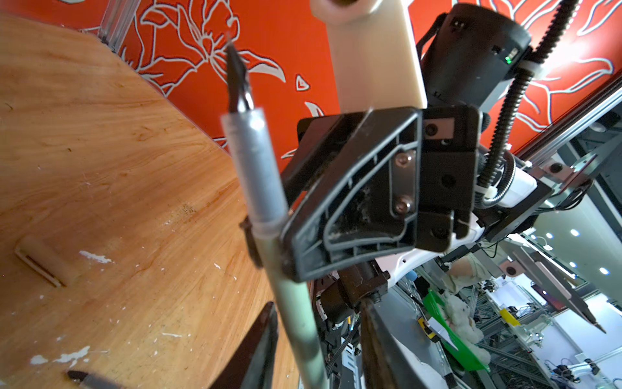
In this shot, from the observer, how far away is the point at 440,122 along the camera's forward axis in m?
0.107

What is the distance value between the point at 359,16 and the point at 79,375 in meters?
0.315

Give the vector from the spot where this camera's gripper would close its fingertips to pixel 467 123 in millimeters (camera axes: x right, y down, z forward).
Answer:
(71, -79, 8)

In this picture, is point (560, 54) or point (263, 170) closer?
point (263, 170)

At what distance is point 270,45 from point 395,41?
559mm

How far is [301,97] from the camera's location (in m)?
0.605

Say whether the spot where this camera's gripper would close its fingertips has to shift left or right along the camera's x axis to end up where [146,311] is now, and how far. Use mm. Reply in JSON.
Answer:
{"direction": "left", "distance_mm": 186}

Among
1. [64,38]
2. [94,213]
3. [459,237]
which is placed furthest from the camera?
[64,38]

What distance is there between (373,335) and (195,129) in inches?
23.99

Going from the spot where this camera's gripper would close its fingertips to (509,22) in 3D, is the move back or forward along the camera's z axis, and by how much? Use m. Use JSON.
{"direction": "forward", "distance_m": 0.034}

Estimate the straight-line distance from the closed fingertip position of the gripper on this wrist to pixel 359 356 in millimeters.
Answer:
433

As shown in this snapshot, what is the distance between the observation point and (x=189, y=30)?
56.6cm

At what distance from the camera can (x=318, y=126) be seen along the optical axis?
0.112 metres

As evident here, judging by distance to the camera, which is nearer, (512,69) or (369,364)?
(369,364)

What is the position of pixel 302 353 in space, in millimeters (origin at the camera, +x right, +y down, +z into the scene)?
(-5, 55, 77)

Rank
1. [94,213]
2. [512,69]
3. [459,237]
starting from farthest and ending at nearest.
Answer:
[94,213] > [512,69] > [459,237]

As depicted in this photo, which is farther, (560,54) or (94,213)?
(560,54)

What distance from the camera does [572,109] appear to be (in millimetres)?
566

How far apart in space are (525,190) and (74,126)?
0.673 metres

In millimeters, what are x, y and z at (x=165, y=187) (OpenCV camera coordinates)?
(-255, 0, 368)

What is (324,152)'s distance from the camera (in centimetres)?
10.1

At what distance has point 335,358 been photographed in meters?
0.359

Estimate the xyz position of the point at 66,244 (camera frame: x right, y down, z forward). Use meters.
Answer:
(-0.264, 0.057, 0.230)

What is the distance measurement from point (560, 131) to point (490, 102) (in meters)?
0.665

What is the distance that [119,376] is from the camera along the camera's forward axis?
0.196 meters

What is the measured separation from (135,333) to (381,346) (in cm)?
27.4

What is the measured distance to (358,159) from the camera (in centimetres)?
7.9
